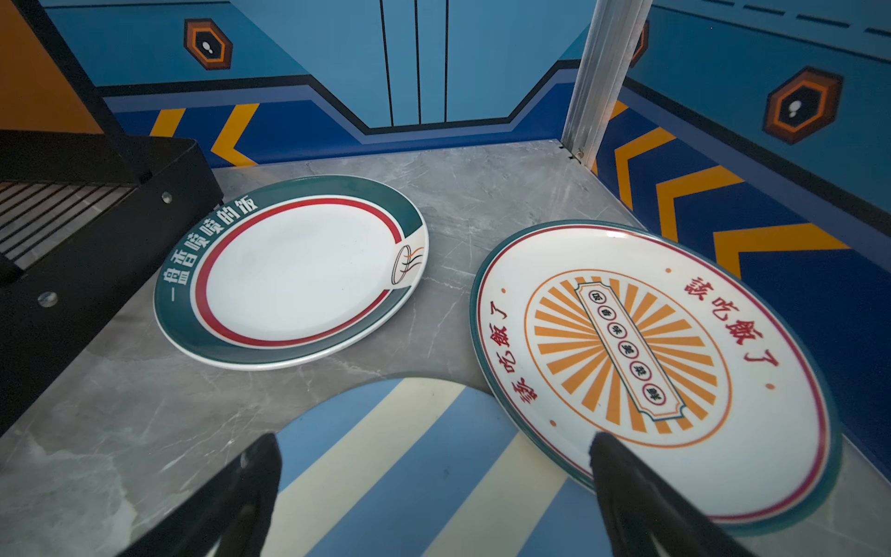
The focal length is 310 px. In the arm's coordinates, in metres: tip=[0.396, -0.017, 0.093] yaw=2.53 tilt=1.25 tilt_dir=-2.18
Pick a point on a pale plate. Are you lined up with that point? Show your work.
Pale plate: pixel (295, 269)
Going straight down, the gripper lands at: (432, 506)
Gap right in the picture: about -0.111 m
Gap up in the picture: about 0.148 m
Picture right, in the arm's axes = (cos(yaw), sin(yaw)) = (cos(2.53), sin(2.53)) = (-0.819, 0.574)
Picture up, in the arm's axes = (-sin(yaw), cos(yaw)) = (-0.574, -0.819)
Move = gap right * picture right + gap up * picture up = -0.111 * (-0.819, 0.574) + 0.148 * (-0.574, -0.819) = (0.006, -0.185) m
Target = tip + move = (0.396, -0.017) + (0.006, -0.185) = (0.402, -0.202) m
Distance to move = sqrt(0.006^2 + (-0.185)^2) = 0.185 m
Lined up (within 0.02 m)? 0.185 >= 0.02, so no
